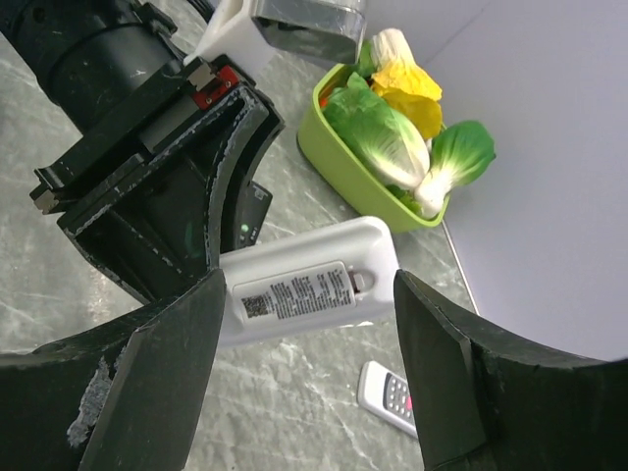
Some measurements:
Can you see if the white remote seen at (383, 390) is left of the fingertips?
no
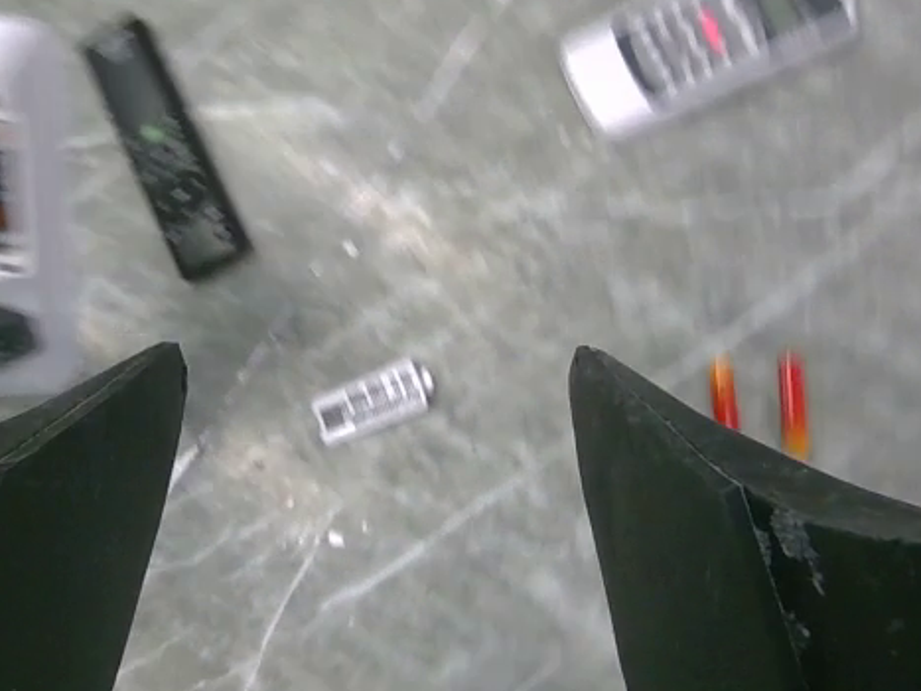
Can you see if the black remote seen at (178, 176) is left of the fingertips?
yes
